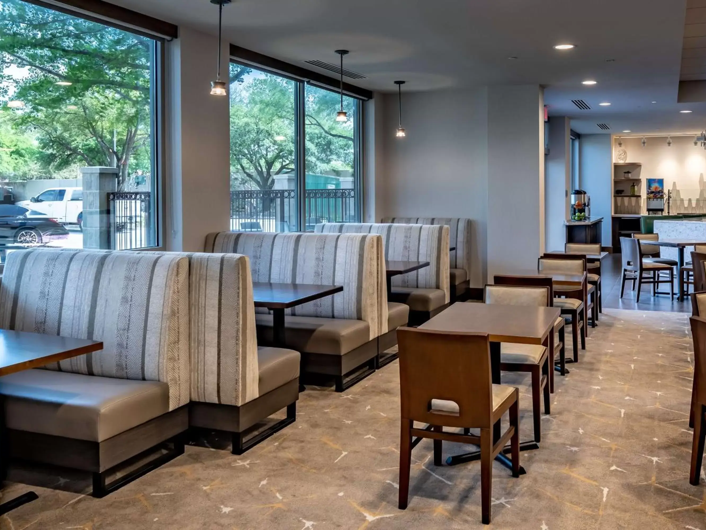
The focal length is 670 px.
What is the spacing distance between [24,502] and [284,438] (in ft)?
4.58

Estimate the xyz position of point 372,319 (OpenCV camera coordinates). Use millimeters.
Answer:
(157, 433, 5304)

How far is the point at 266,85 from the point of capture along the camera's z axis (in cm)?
706

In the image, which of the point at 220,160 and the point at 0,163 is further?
the point at 220,160

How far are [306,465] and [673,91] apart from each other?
836cm

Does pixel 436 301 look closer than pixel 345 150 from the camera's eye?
Yes

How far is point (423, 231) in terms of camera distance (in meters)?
7.27

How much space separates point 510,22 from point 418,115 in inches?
150

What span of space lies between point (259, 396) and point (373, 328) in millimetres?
1701

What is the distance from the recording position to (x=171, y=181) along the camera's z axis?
19.0ft

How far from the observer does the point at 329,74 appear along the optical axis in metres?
7.99

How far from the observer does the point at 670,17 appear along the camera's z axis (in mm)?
5523

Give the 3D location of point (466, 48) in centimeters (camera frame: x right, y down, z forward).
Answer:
(111, -212, 659)

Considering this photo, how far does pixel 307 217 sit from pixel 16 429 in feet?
16.6

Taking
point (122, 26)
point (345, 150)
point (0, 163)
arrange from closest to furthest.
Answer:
point (0, 163)
point (122, 26)
point (345, 150)

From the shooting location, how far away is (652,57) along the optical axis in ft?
23.3

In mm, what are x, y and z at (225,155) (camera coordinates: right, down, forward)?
(-1191, -1023, 6255)

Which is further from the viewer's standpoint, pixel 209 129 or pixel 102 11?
pixel 209 129

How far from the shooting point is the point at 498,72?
786 centimetres

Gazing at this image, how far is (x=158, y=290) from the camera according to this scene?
11.2 feet

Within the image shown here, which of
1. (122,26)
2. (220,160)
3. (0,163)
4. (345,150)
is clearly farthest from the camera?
(345,150)

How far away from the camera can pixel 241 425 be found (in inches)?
143

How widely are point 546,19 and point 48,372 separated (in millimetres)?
4595
